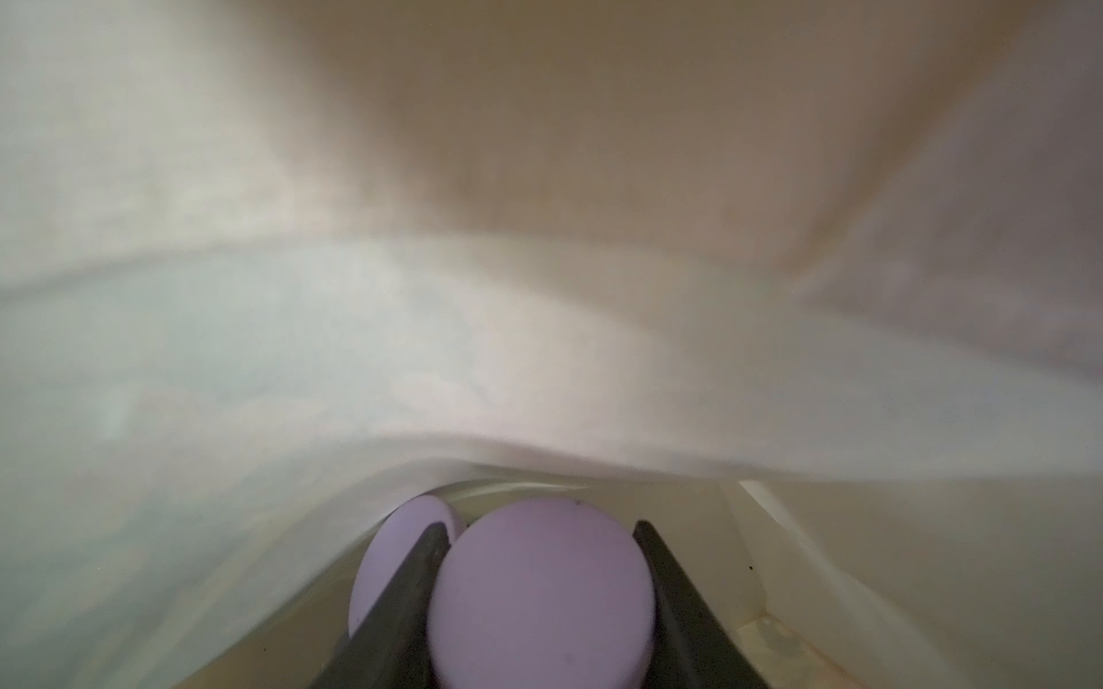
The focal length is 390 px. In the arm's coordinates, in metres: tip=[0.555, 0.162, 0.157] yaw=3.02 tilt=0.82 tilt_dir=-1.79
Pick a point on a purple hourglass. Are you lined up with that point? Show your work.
Purple hourglass: pixel (540, 596)
Spot straight below the gripper: (545, 555)
Gap right in the image ≈ -0.004 m
Gap up in the image ≈ -0.002 m
Image right, in the arm's axes = (cos(yaw), sin(yaw)) = (cos(3.02), sin(3.02)) = (-0.993, 0.121)
Image up, in the arm's axes = (-sin(yaw), cos(yaw)) = (-0.121, -0.993)
Move = gap right × image right + gap up × image up = -0.004 × (-0.993, 0.121) + (-0.002) × (-0.121, -0.993) = (0.004, 0.002) m
Target = tip + move = (0.555, 0.162) + (0.004, 0.002) = (0.559, 0.164) m
Length of the move = √(0.004² + 0.002²) = 0.004 m
Lined up (within 0.02 m)? 0.004 < 0.02, so yes
